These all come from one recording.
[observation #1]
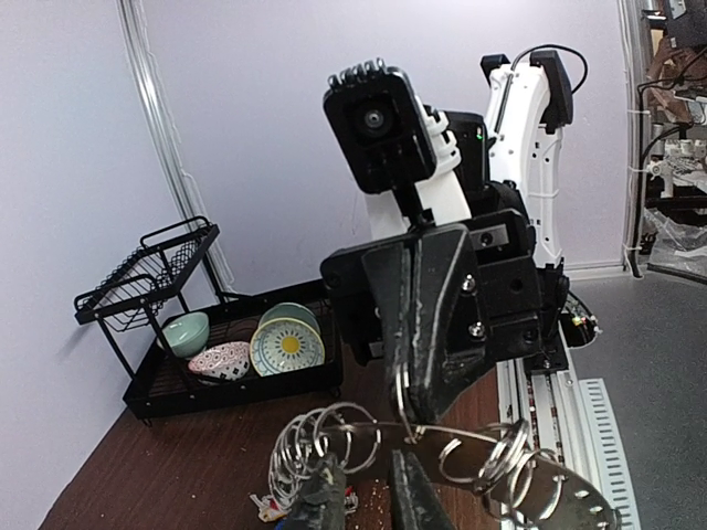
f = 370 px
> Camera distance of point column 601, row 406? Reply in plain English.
The z-distance from the camera to point column 601, row 406 is 41.6 cm.
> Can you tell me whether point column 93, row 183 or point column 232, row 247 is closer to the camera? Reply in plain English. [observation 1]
Of the two, point column 93, row 183 and point column 232, row 247, the one nearest the camera is point column 93, row 183.
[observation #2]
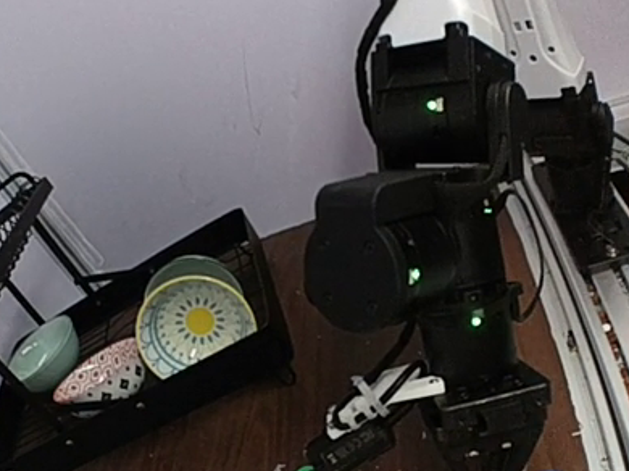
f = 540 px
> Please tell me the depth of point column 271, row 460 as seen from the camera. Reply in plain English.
Point column 271, row 460 lies at roughly 44.1 cm from the camera.
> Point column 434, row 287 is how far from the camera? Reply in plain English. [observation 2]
The estimated depth of point column 434, row 287 from the camera is 24.4 cm.
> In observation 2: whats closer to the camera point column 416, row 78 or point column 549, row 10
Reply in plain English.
Comparing point column 416, row 78 with point column 549, row 10, the nearer to the camera is point column 416, row 78.
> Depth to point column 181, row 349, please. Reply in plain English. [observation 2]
The range from the camera to point column 181, row 349 is 55.7 cm.
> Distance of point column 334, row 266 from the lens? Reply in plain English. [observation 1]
Looking through the camera, point column 334, row 266 is about 17.1 cm away.
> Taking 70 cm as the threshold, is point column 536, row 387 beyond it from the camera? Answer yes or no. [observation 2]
no
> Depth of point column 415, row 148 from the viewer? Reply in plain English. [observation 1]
The estimated depth of point column 415, row 148 from the camera is 14.1 cm.
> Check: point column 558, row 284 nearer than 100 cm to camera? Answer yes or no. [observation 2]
yes
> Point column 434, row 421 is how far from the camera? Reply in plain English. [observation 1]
Point column 434, row 421 is at a depth of 9.8 cm.
